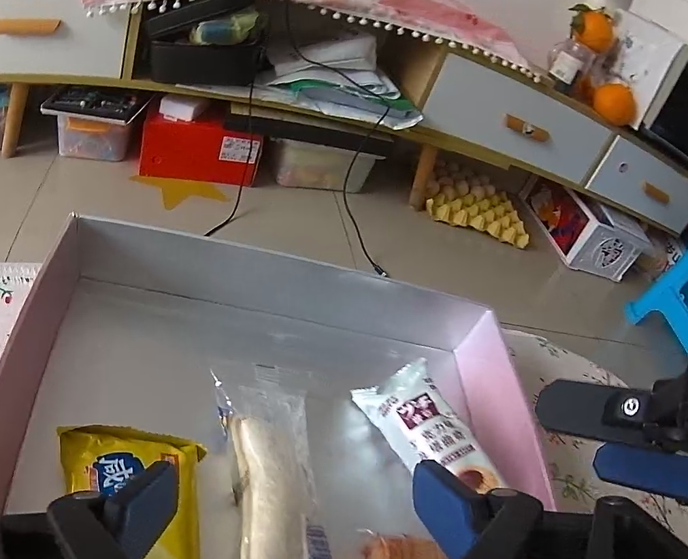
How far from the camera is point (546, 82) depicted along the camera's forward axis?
3.087 feet

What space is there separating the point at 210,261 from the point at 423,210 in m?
0.932

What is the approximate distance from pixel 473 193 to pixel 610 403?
1157 mm

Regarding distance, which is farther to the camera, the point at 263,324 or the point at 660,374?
the point at 660,374

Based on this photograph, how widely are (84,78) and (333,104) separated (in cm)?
44.4

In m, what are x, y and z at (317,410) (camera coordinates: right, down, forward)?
(-0.014, 0.068, 0.259)

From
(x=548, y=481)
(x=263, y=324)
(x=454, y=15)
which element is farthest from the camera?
(x=454, y=15)

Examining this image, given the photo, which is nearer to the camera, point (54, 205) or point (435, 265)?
point (54, 205)

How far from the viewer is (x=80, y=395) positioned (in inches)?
8.30

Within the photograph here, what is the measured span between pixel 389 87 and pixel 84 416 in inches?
33.75

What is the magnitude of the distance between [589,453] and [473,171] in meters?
1.103

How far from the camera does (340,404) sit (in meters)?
0.267

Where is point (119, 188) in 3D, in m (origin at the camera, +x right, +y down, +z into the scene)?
(-0.408, -0.179, 0.863)

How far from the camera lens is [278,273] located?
10.87 inches

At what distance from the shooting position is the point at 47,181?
81.8 centimetres

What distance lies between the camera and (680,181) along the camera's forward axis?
1151 millimetres

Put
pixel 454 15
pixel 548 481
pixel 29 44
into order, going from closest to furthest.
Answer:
pixel 548 481
pixel 29 44
pixel 454 15

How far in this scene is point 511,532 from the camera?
80mm

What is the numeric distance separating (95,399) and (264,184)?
2.732ft

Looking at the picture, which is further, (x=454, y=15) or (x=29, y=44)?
(x=454, y=15)

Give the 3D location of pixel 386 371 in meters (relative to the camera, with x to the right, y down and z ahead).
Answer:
(0.025, 0.054, 0.296)

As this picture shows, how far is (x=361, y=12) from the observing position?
0.791m

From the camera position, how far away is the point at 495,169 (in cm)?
139.4
